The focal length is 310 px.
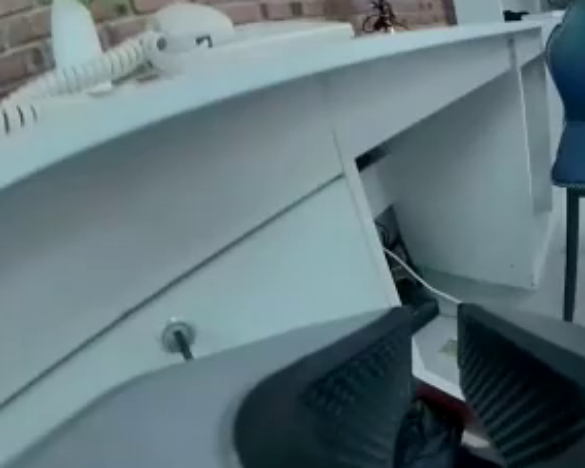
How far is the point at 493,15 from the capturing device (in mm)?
967

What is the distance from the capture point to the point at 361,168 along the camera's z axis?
0.827m

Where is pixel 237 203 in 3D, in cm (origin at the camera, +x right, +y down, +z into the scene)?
(-3.2, -1.7, 18.9)

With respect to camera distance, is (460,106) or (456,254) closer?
(460,106)

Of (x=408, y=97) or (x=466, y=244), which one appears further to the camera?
(x=466, y=244)

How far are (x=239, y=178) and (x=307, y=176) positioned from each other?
5.0cm

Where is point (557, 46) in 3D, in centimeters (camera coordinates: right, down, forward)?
(67.5, -49.3, 51.9)

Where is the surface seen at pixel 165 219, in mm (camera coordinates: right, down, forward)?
(-64, -6, 168)

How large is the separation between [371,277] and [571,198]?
19.77 inches

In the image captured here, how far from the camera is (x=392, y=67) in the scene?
0.819 ft

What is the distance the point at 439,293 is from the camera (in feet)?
2.964

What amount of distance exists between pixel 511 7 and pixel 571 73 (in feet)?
3.541

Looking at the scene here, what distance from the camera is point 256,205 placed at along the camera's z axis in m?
0.196

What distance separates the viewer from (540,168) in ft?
2.323

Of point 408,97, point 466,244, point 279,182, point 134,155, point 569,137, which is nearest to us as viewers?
point 134,155

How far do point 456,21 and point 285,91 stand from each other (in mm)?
1647

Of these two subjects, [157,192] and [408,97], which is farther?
[408,97]

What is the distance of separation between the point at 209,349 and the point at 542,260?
983 millimetres

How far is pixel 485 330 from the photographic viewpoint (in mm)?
87

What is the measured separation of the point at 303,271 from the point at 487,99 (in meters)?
0.595

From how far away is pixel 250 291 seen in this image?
0.206 metres

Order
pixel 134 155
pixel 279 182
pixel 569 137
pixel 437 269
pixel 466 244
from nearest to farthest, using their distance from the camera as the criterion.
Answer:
pixel 134 155 → pixel 279 182 → pixel 569 137 → pixel 466 244 → pixel 437 269

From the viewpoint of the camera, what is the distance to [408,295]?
3.092ft
